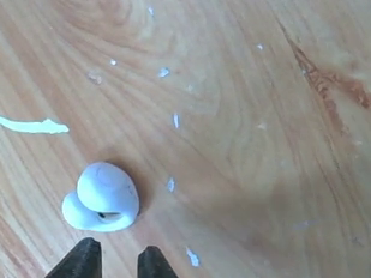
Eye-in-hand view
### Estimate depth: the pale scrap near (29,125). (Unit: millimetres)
176

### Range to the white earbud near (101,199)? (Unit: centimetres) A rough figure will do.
16

